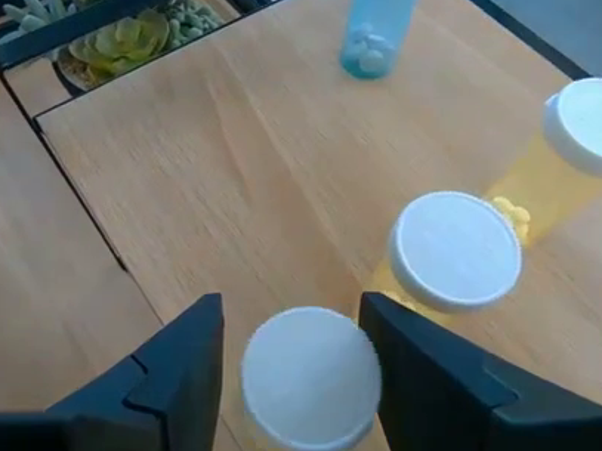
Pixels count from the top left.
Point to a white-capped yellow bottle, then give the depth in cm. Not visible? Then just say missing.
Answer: (x=309, y=380), 8.7 cm
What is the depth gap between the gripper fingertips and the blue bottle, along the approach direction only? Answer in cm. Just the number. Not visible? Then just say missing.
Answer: 10.0
